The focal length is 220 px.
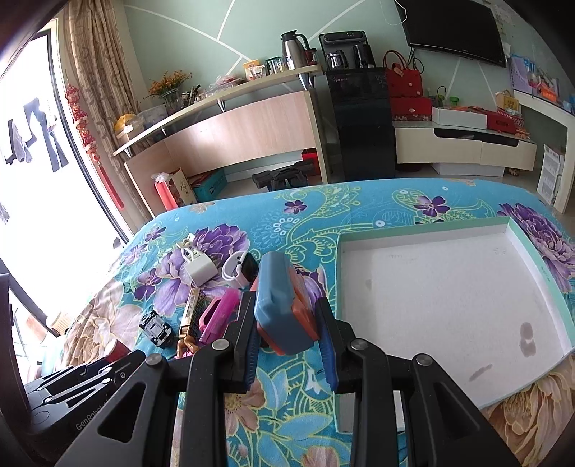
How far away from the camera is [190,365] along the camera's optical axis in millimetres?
67

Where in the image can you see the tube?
(117, 350)

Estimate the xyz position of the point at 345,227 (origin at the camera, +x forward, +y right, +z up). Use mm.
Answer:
(326, 90, 29)

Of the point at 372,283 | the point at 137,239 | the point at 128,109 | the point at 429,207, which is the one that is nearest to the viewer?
the point at 372,283

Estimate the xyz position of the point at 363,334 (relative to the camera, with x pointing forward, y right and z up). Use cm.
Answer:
(19.8, 7.7, -8.7)

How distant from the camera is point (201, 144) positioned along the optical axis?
1433 mm

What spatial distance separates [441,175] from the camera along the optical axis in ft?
3.823

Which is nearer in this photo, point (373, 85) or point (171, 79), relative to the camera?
point (373, 85)

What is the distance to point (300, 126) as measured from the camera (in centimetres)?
125.6

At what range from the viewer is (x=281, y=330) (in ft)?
0.303

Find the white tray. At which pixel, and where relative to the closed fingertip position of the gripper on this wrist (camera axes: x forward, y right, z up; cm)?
[449,295], offset (6.4, 18.2, -1.7)

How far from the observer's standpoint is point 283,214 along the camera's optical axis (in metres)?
0.393

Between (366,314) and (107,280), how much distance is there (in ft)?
1.721

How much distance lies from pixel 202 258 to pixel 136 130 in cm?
139.2

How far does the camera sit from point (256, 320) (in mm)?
96

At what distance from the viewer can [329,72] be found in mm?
852

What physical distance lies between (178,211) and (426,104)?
149.3cm

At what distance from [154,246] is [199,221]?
0.407ft

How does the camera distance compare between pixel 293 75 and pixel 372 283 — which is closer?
pixel 372 283
